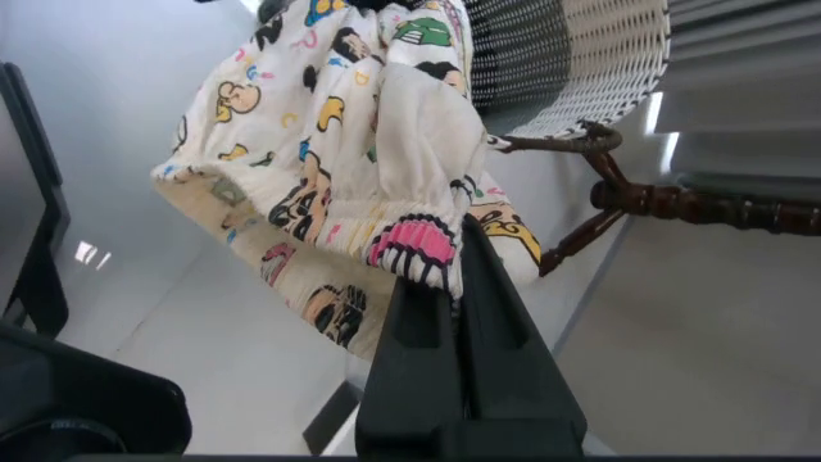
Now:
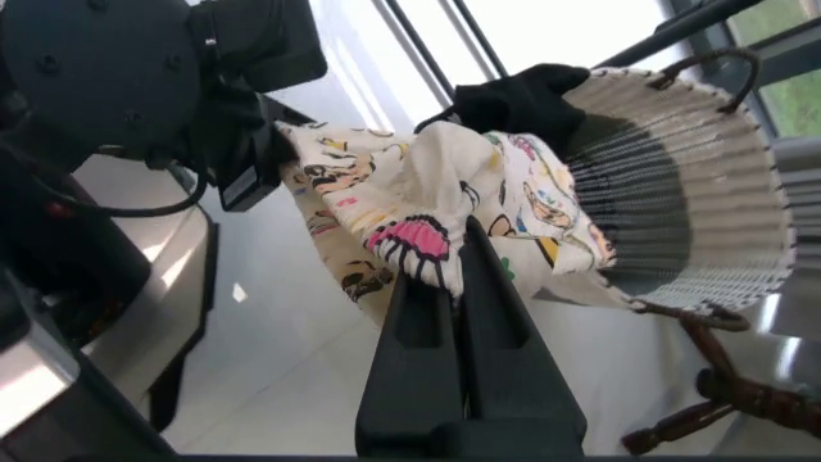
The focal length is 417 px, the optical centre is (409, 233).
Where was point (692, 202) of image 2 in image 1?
[567, 3]
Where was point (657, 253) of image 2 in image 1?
[537, 73]
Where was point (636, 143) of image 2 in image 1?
out of view
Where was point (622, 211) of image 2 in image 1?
[498, 29]
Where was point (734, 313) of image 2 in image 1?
[607, 129]
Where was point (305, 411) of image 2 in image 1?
[199, 331]
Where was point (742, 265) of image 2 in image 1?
[620, 69]
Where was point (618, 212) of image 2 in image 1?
[494, 32]
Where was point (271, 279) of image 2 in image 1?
[96, 204]
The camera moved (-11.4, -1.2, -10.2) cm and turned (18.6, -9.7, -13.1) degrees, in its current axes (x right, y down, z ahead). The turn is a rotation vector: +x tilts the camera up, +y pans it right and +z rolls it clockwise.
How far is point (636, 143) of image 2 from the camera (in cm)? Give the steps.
Same point in image 1: out of view, so can't triangulate
Estimated depth ≈ 77.0 cm
